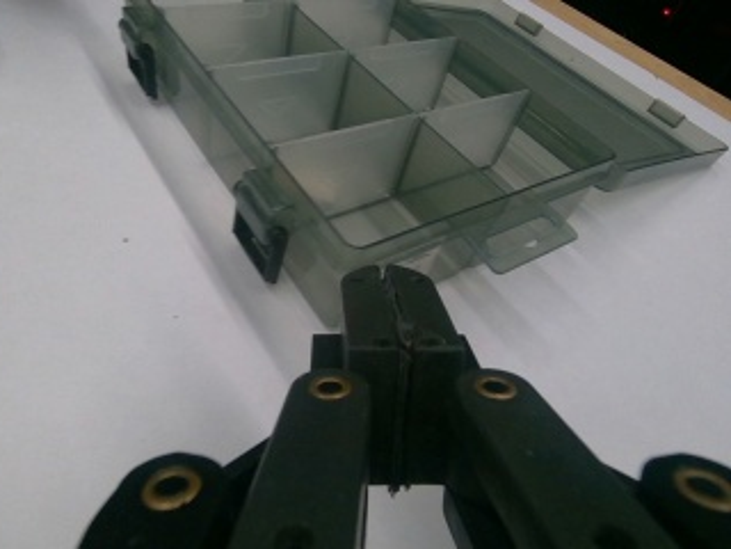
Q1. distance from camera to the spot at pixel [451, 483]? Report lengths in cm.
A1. Approx. 8 centimeters

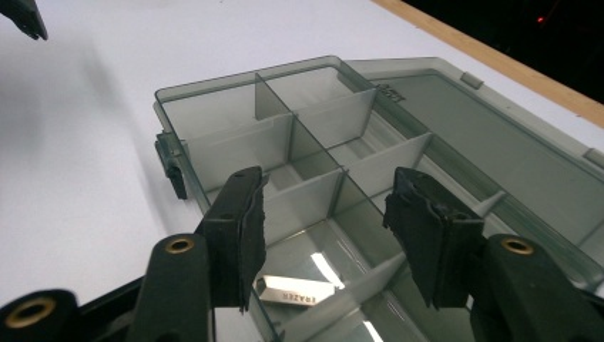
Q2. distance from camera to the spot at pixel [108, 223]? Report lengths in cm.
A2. Approx. 17 centimeters

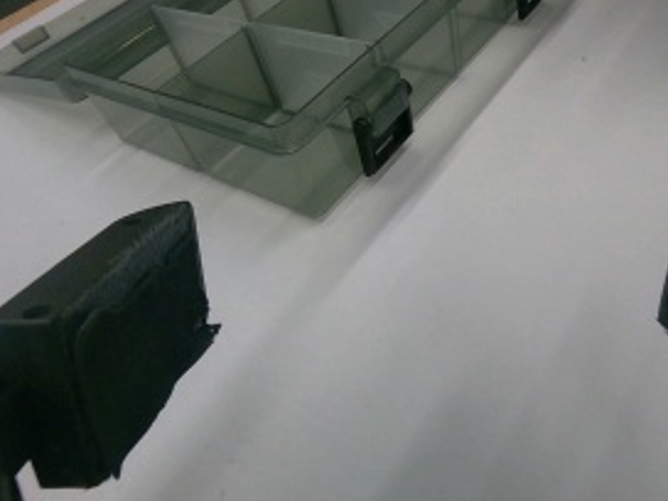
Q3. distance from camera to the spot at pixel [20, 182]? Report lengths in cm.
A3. Approx. 26 centimeters

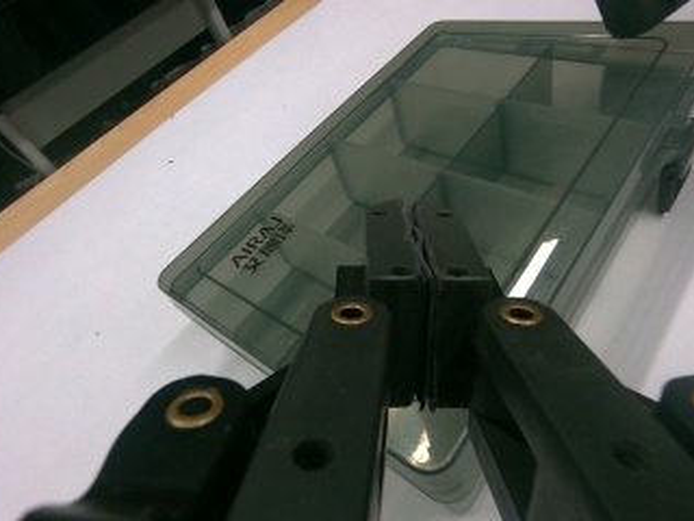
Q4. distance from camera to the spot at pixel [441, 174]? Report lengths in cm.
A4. Approx. 18 centimeters

